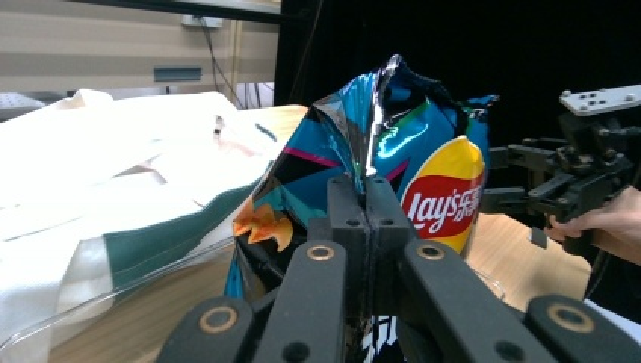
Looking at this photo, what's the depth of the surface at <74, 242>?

6.4 in.

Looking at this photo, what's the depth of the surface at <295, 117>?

26.7 in.

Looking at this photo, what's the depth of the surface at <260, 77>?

69.6 in.

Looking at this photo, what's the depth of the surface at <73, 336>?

8.9 in.

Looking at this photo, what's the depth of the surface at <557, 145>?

13.6 in.

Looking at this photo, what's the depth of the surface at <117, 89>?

54.6 in.

